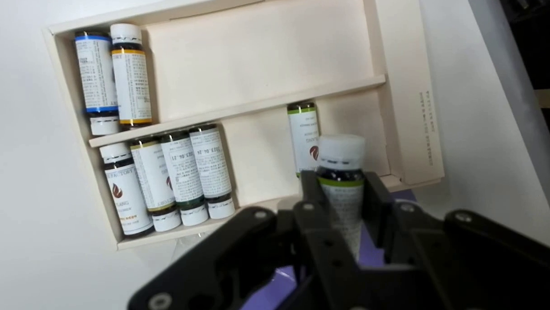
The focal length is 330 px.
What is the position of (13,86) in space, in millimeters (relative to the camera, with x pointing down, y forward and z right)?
(-56, 276, -215)

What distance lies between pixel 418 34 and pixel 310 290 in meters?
0.246

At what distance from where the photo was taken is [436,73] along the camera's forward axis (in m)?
0.300

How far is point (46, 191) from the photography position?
0.956 feet

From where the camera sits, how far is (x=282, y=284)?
0.320 m

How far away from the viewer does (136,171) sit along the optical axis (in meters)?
0.276

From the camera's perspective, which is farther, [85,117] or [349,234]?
[85,117]

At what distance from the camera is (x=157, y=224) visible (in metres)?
0.279

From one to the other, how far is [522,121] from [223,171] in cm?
28.4

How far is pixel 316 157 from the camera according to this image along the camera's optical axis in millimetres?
277

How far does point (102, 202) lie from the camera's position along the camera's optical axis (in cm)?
26.9

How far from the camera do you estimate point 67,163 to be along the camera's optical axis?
289mm

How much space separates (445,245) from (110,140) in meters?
0.250

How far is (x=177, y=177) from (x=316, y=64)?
0.495 feet

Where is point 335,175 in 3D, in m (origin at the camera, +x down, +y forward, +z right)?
(0.010, 0.158, 0.029)

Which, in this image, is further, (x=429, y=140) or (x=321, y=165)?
(x=429, y=140)

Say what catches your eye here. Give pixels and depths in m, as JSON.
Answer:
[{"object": "white-capped bottle", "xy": [343, 205], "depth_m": 0.157}, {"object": "light wooden tray", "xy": [409, 83], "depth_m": 0.268}]

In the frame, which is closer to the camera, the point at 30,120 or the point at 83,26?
the point at 83,26
